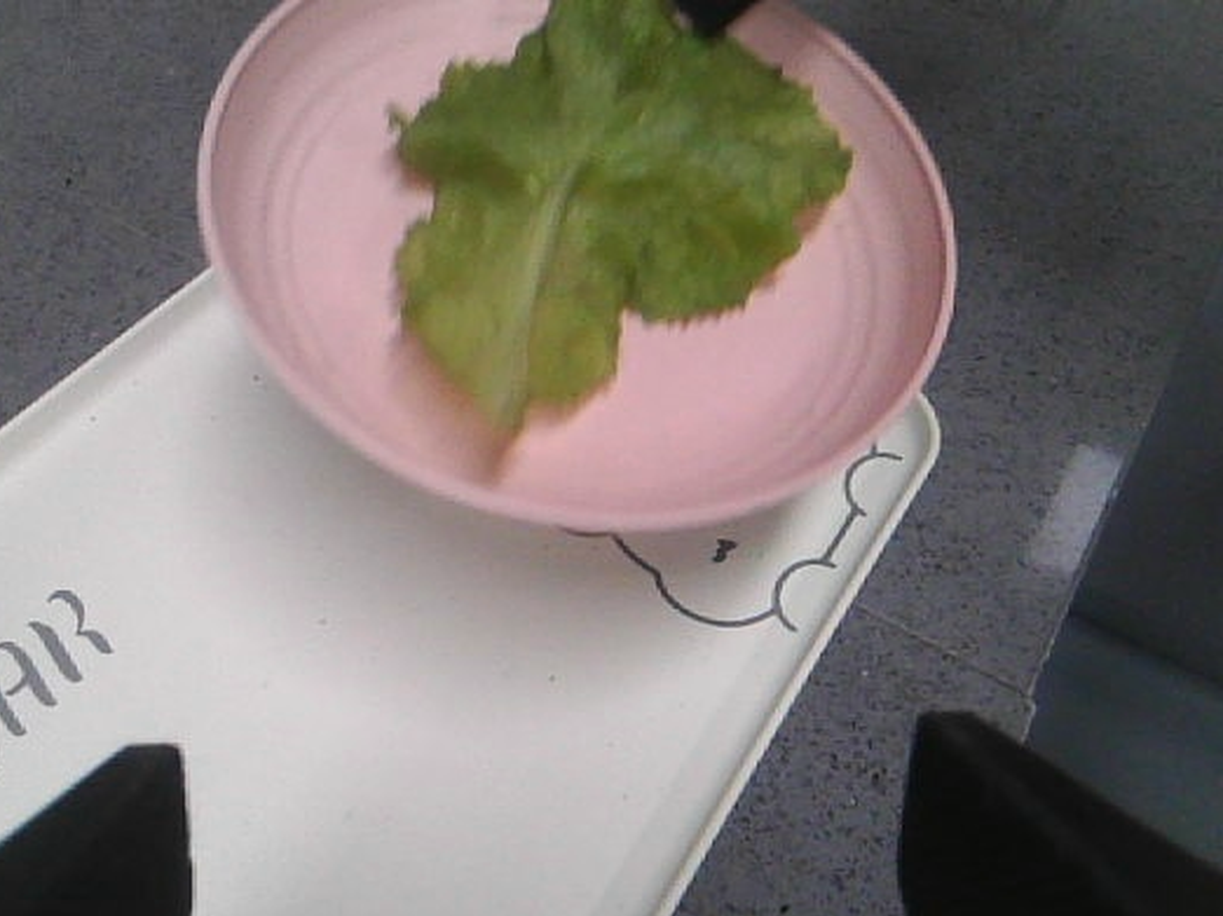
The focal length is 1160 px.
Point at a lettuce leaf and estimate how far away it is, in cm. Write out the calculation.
Location: (631, 165)
Edge pixels: (403, 302), (777, 73)
Size in the image = sqrt((777 - 403)^2 + (302 - 73)^2) = 439 px
Physical size: about 13.3 cm
Depth = focal length * physical size / size in the image = 1160 * 13.3 / 439 = 35.1 cm
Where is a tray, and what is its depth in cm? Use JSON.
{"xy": [469, 736], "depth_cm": 34.0}
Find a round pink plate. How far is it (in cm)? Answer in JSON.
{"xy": [732, 411], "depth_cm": 33.4}
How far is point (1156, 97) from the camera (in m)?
0.559
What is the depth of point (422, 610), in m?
0.366
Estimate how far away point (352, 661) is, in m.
0.354
